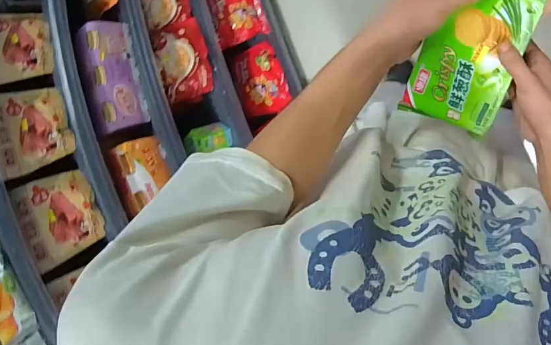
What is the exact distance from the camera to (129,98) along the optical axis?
3.069ft

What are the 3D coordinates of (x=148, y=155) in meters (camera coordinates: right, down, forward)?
(-0.301, -0.029, 0.926)

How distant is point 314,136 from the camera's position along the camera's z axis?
0.401 meters

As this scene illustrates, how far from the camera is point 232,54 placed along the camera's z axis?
1502mm

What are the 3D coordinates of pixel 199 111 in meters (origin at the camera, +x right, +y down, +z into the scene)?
(-0.231, -0.171, 1.200)

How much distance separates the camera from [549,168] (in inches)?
14.10

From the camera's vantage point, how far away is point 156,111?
0.990 meters

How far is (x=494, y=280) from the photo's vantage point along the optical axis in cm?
25.6

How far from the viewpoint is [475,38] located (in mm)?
358

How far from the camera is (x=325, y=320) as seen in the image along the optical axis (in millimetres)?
202

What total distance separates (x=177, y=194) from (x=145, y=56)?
74.1 cm

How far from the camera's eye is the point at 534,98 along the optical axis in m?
0.335

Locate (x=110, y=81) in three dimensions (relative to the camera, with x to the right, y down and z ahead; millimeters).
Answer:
(-400, -189, 892)
